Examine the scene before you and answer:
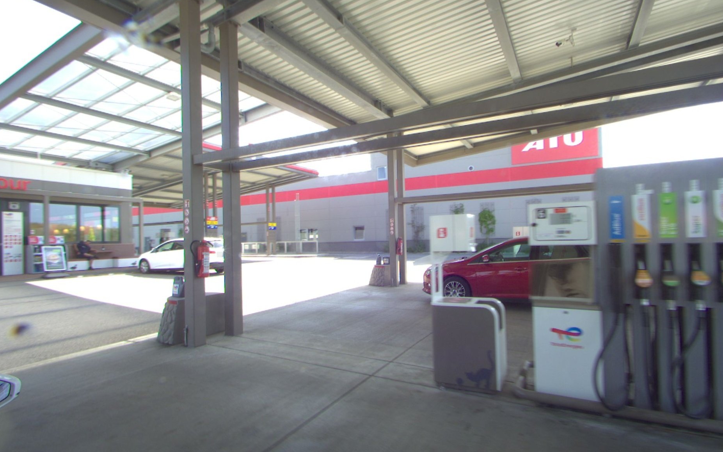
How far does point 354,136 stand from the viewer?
408cm

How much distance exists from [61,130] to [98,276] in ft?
17.5

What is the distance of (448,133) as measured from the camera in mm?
4281

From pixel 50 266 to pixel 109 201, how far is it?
4.61 meters

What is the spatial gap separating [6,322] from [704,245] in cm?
1009

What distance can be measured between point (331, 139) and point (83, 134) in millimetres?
14431

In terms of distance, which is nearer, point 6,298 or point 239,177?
point 239,177

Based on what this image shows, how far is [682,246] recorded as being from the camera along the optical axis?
291 centimetres

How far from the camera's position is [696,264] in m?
2.95

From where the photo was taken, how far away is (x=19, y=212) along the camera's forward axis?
49.3ft

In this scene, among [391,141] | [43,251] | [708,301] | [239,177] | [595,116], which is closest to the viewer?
[708,301]

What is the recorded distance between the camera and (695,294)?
9.33ft

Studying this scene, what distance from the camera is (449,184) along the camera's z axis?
30.9 meters

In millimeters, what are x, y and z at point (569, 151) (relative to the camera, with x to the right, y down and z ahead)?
(14494, -5000, 26855)

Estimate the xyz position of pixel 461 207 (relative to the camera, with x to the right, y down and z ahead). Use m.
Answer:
(7.93, -1.36, 30.37)

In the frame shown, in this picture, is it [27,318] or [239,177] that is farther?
[27,318]

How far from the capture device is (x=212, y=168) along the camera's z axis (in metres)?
5.59

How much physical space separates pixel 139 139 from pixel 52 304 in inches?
346

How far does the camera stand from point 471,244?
381 cm

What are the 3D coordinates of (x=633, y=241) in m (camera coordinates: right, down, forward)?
(2.16, 0.12, 3.06)

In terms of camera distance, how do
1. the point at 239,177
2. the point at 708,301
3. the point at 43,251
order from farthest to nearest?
the point at 43,251 → the point at 239,177 → the point at 708,301

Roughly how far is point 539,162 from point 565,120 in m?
26.6

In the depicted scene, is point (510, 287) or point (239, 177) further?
point (510, 287)
